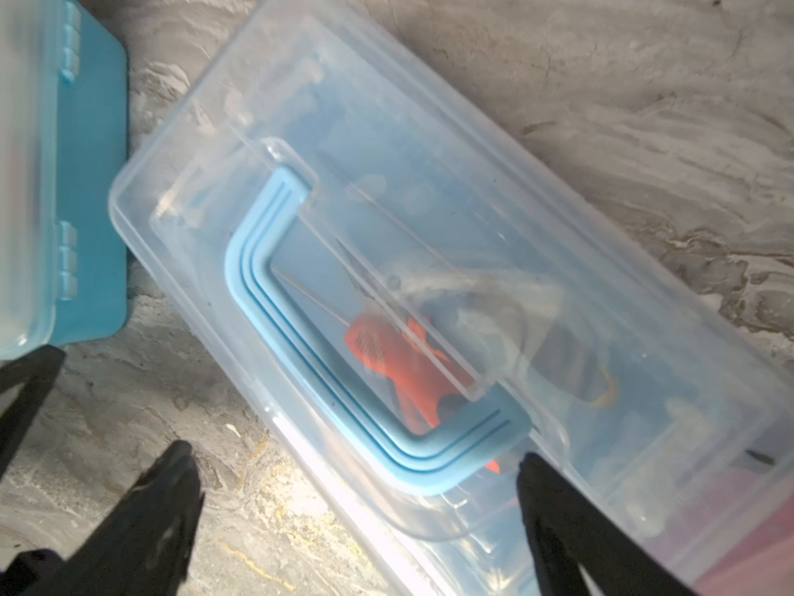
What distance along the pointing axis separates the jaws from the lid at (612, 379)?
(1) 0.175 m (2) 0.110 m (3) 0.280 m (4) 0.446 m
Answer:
2
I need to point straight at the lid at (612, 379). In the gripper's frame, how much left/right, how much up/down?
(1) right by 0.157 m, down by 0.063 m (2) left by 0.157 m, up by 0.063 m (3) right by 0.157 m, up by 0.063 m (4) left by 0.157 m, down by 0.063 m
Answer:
1
